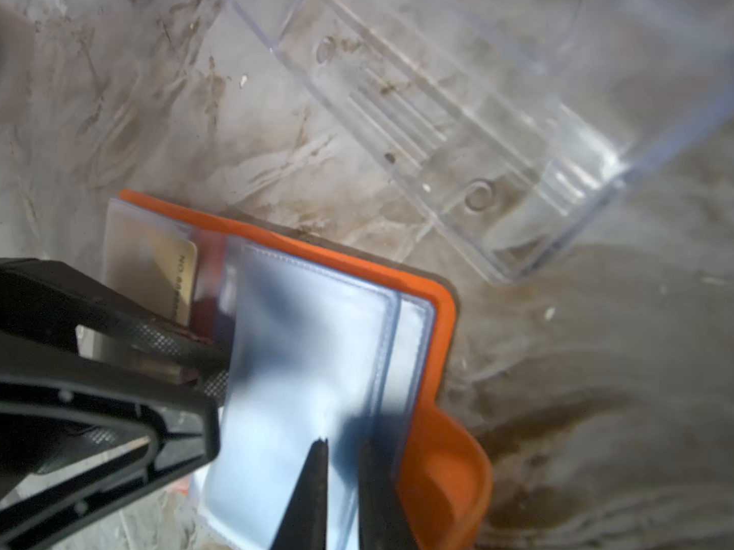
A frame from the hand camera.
The lifted bluish sleeve located at column 312, row 342 is at a depth of 106 mm.
When the spot at pixel column 723, row 96 and the gold credit card located at column 174, row 278 are compared by camera distance, the farther is the gold credit card located at column 174, row 278.
Straight-line distance, the gold credit card located at column 174, row 278 to the lifted bluish sleeve located at column 312, row 342: 63 mm.
The camera is separated from the spot at pixel column 409, row 92 by 91 mm.
The image puts the spot at pixel column 1, row 19 at a depth of 78 mm.
From the viewpoint of this photo, the spot at pixel column 710, row 135 is 68 mm away.
The spot at pixel column 42, row 273 lies at roughly 102 mm from the camera.
